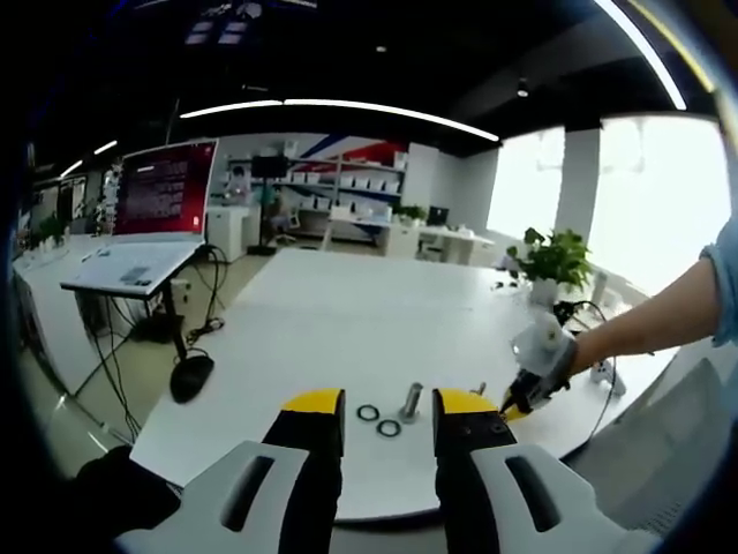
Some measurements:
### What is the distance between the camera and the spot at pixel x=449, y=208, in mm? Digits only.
5471

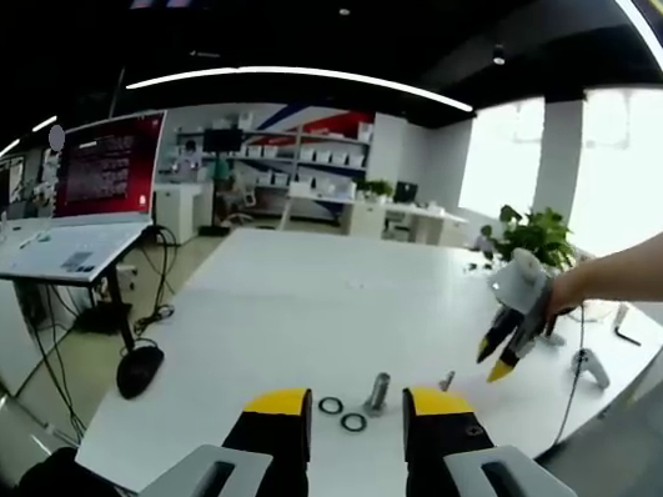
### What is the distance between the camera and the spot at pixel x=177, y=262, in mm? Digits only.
2657

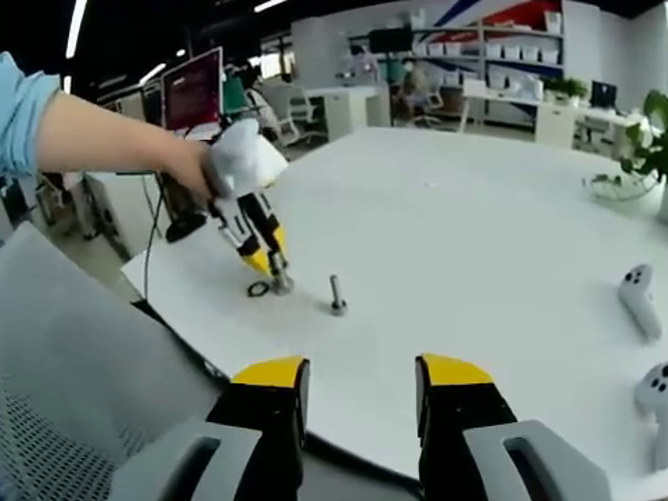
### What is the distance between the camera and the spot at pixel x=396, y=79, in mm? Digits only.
3494

